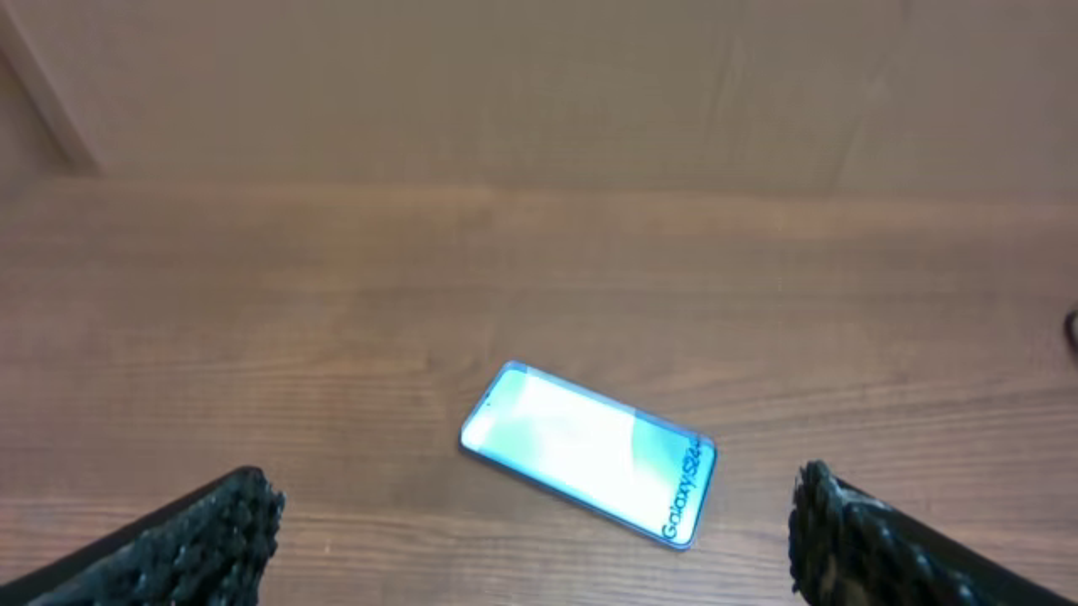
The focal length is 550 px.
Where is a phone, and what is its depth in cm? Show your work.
Position in the image: (600, 451)
Edges: (484, 396), (702, 498)
Span in pixels = sqrt((702 - 484)^2 + (498 - 396)^2) = 241 px
Physical span ≈ 15.6 cm
Distance = focal length * physical span / span in pixels = 550 * 15.6 / 241 = 35.6 cm
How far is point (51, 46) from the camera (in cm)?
52.3
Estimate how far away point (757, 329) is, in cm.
44.6
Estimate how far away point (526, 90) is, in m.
0.535
